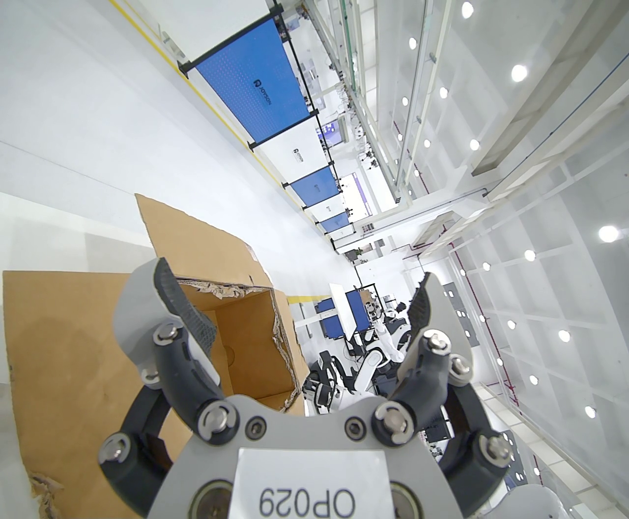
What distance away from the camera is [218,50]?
2.30 meters

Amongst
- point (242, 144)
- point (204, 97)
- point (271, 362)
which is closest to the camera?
point (271, 362)

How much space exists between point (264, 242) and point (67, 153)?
204.8 centimetres

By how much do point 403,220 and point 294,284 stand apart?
4.52m

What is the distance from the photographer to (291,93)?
305.1 cm

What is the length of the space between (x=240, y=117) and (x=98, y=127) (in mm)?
2396

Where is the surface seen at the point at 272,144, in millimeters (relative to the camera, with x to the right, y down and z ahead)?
(-549, -2038, 3923)

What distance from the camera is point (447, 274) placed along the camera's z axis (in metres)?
8.57

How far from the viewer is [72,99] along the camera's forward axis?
1059mm

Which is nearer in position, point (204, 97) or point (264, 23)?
point (264, 23)

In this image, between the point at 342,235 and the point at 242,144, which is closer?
the point at 242,144

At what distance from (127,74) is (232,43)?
1.31 meters

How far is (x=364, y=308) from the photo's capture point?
3.24m

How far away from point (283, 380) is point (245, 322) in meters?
0.15

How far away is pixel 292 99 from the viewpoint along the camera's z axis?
10.321 ft

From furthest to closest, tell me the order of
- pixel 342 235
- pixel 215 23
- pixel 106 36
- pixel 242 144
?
pixel 342 235 → pixel 242 144 → pixel 215 23 → pixel 106 36

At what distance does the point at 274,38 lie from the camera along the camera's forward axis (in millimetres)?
2363

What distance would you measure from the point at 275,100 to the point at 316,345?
338.3 cm

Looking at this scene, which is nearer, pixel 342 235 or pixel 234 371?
pixel 234 371

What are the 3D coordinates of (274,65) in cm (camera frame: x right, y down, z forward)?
(-35.9, -233.8, 264.7)

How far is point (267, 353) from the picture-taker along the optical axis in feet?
1.72

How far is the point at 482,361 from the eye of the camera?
332.68 inches

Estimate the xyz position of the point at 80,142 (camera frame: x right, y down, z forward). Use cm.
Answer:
(-107.2, -58.7, 104.1)
